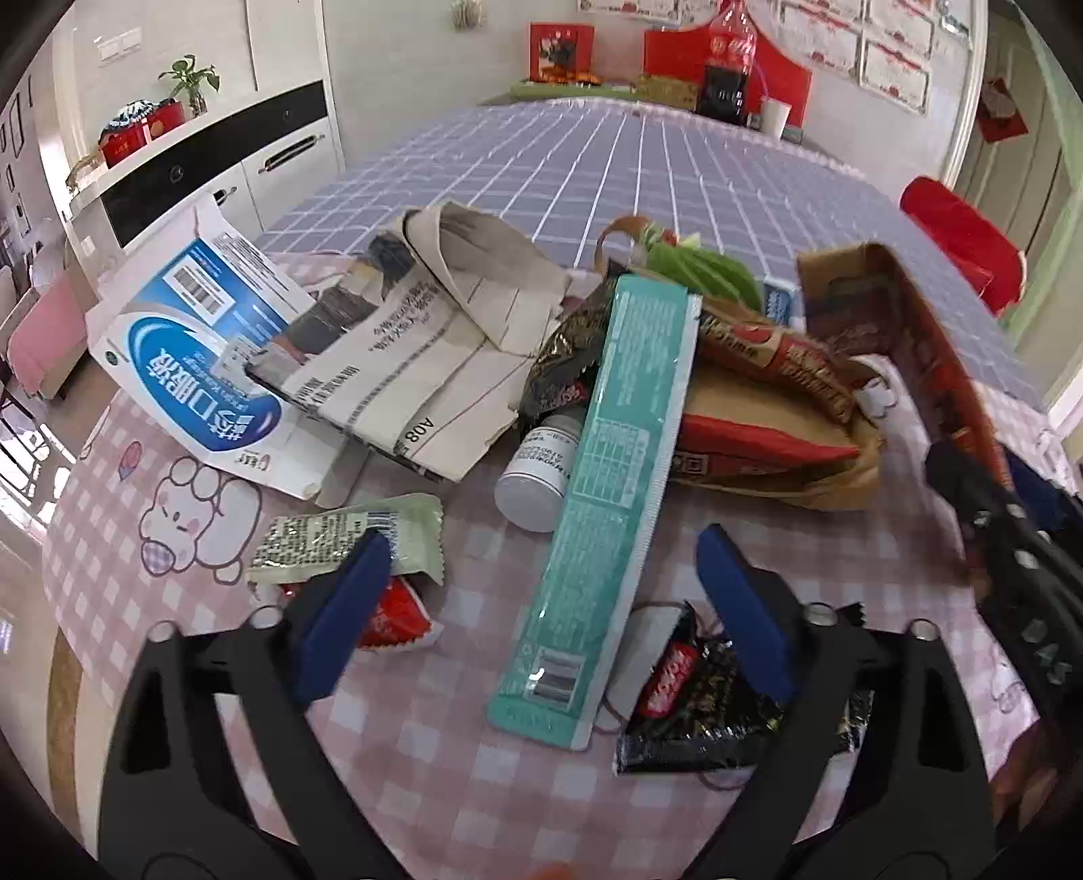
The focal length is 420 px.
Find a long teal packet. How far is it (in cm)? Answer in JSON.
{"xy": [610, 488], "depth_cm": 11.8}
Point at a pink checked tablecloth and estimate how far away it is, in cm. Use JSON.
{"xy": [420, 752], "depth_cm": 9.2}
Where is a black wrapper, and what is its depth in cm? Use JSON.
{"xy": [698, 705], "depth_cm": 9.0}
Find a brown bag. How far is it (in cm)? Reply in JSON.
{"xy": [759, 434], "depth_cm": 12.2}
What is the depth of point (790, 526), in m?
0.140
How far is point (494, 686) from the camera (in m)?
0.108
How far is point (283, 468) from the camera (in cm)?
14.0
